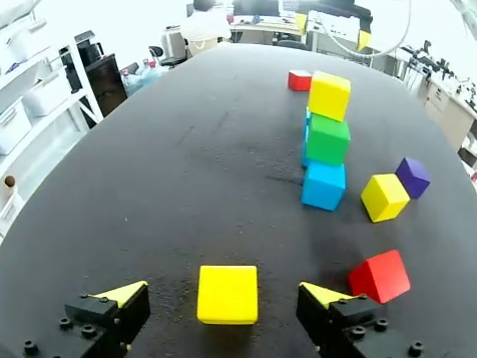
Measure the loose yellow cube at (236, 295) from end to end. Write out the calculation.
Real span ≈ 3.1 cm
Endpoints: (197, 295), (258, 295)
Span in pixels = 258 - 197 = 61 px
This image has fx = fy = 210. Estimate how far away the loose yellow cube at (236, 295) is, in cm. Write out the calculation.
Depth = focal length * real span / span in pixels = 210 * 3.1 / 61 = 10.7 cm
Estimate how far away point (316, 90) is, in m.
0.131
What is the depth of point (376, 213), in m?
0.145
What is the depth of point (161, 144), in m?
0.230
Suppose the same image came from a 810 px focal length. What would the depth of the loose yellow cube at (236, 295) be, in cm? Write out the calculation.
Depth = focal length * real span / span in pixels = 810 * 3.1 / 61 = 41.2 cm
